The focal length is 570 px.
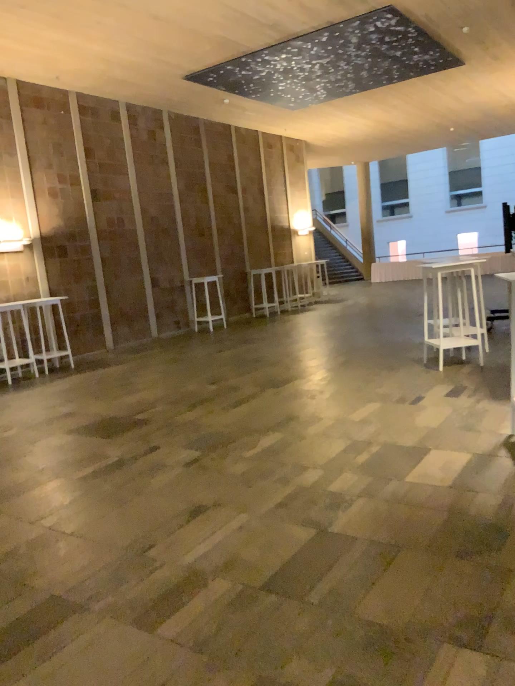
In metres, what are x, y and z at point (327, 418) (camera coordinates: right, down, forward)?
(0.61, 0.71, 4.93)

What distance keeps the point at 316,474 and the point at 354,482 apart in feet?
0.92

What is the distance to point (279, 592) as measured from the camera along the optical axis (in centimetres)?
253

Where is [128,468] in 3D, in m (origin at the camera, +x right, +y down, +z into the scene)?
(-0.94, 0.99, 4.24)

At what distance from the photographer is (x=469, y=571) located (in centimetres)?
256

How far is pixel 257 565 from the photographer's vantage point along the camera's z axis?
9.09 feet

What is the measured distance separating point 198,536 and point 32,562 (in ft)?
2.87

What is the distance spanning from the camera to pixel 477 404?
4879mm

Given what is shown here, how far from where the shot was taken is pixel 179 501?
3584mm

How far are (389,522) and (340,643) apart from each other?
988 millimetres

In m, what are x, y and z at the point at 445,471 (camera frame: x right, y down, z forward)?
(1.19, 0.86, 3.62)

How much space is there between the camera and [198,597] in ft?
8.38

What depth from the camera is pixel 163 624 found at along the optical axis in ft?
7.85

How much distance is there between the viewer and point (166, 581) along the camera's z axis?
2.70 metres

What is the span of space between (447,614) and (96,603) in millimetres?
1514

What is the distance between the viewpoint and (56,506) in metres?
3.71
